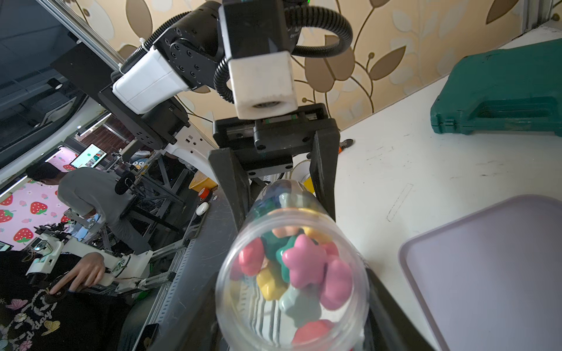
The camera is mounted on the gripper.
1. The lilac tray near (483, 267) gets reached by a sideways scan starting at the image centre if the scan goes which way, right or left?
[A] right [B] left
A
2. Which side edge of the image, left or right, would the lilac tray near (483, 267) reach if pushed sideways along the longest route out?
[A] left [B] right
A
